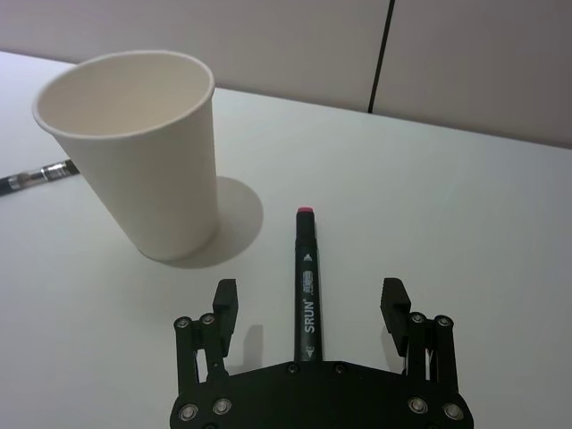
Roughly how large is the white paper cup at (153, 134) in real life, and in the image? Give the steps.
Real size ≈ 12.1 cm
Opposite edges: (93, 59), (217, 215)
Apparent size = √((217 - 93)² + (215 - 59)²) = 199 px
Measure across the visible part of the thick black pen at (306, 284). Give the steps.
Real size ≈ 1.4 cm
Opposite edges: (295, 284), (318, 284)
Apparent size = 318 - 295 = 23 px
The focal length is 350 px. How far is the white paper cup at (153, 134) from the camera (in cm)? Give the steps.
Depth = focal length × real size / apparent size = 350 × 12.1 / 199 = 21.3 cm
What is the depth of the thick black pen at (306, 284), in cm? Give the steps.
Depth = focal length × real size / apparent size = 350 × 1.4 / 23 = 21.3 cm
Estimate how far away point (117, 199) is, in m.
0.19
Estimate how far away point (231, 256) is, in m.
0.25
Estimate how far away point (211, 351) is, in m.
0.14
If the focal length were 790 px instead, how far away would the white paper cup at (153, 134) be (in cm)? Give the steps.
Depth = focal length × real size / apparent size = 790 × 12.1 / 199 = 48.0 cm
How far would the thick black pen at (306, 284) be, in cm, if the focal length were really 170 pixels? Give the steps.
Depth = focal length × real size / apparent size = 170 × 1.4 / 23 = 10.3 cm
